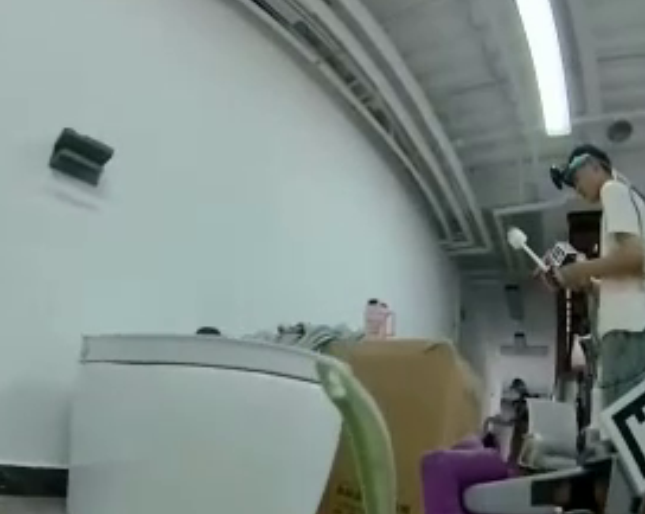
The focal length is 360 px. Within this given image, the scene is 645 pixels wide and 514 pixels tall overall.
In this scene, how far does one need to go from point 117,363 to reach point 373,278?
2.13 meters

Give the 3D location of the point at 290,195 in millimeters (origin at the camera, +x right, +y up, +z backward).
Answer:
(-150, 309, -1922)

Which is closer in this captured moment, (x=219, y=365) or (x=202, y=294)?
(x=219, y=365)

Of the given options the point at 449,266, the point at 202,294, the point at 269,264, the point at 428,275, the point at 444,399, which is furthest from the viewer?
the point at 449,266

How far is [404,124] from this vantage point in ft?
9.35

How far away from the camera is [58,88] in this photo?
98.7cm

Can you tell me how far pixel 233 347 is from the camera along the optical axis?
50.2cm

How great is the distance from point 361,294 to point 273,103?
47.80 inches

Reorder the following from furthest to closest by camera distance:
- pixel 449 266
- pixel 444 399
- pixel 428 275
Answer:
pixel 449 266 → pixel 428 275 → pixel 444 399

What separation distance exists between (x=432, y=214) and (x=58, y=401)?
389.9 centimetres

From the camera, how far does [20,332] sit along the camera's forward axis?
0.71m

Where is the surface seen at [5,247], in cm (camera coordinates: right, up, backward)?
(-81.4, 9.7, -73.6)

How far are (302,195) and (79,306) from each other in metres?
1.34

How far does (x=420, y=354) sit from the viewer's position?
1.04 metres

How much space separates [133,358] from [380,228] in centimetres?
240.9

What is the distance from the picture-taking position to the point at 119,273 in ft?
3.37

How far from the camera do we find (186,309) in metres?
1.23

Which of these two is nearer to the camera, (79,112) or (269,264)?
(79,112)

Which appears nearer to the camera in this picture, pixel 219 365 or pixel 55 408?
pixel 219 365

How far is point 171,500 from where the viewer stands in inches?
16.69

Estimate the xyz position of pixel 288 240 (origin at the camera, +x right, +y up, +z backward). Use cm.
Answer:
(-16.1, 8.2, -183.4)

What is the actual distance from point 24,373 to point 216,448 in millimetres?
681

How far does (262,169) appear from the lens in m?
1.77
